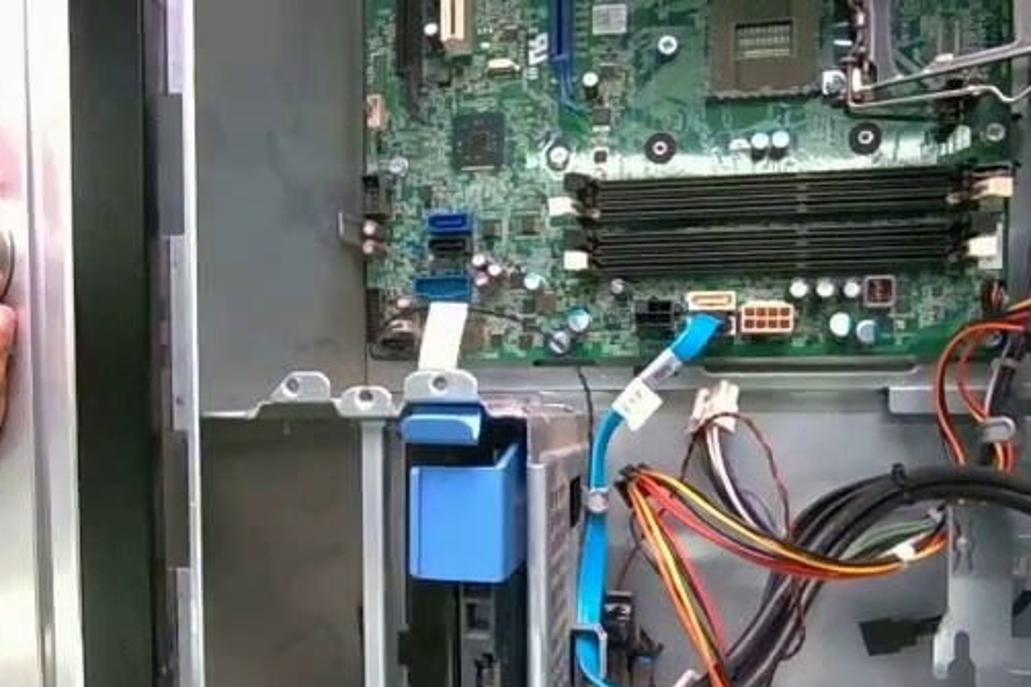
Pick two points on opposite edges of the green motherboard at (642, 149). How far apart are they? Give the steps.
True span ≈ 25.0 cm
Edges: (365, 149), (1013, 149)
Span in pixels = 1013 - 365 = 648 px
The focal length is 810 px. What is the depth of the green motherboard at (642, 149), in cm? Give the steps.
Distance = focal length * true span / span in pixels = 810 * 25.0 / 648 = 31.2 cm
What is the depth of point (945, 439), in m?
0.29
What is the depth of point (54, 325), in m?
0.39
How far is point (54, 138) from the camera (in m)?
0.38
